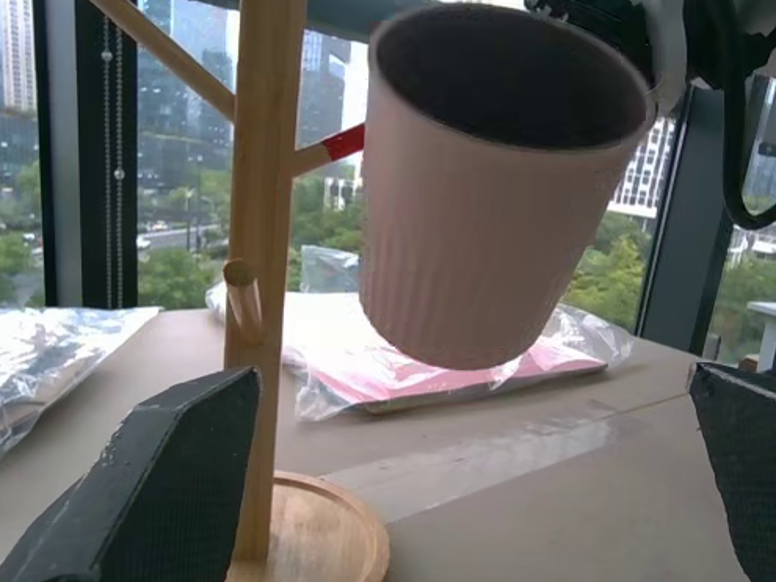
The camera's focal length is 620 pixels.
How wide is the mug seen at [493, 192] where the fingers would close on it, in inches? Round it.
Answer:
3 in or so.
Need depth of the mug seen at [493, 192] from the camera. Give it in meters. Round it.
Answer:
About 0.17 m from the camera.
